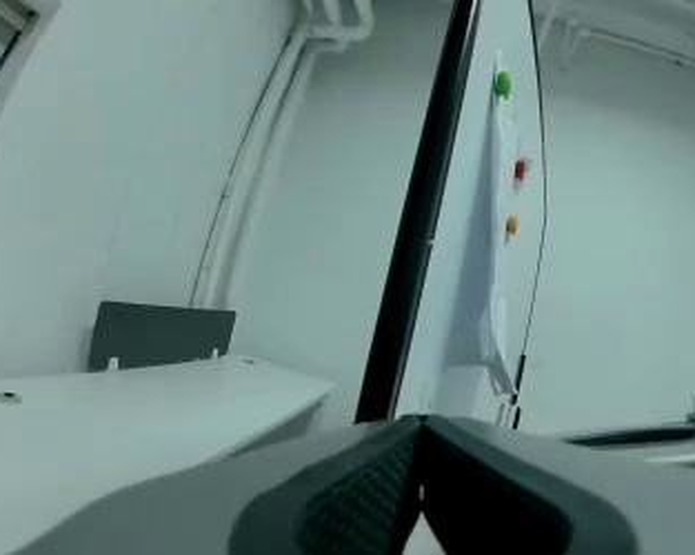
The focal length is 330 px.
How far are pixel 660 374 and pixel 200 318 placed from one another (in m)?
2.32

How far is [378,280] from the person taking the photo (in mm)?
1757

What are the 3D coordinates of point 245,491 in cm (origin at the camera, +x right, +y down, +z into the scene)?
(-2.4, 4.8, 7.0)

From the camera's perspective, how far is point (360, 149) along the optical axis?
6.138 feet

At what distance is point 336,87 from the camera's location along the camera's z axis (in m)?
1.97

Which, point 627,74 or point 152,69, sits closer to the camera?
point 152,69

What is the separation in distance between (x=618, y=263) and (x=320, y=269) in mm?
1633

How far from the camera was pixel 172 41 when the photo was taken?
1.06m

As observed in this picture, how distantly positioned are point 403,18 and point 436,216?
99.75 inches

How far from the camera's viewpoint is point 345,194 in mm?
1861

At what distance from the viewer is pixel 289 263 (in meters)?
1.89

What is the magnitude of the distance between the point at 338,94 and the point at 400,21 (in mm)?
747

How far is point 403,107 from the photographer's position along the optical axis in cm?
184.5

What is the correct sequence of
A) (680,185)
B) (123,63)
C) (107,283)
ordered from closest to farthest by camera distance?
(123,63), (107,283), (680,185)

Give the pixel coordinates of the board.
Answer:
[467, 123]

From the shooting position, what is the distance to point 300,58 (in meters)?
1.93

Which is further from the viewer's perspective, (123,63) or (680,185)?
(680,185)

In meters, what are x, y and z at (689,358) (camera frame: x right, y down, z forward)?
(1.814, 0.495, 1.235)
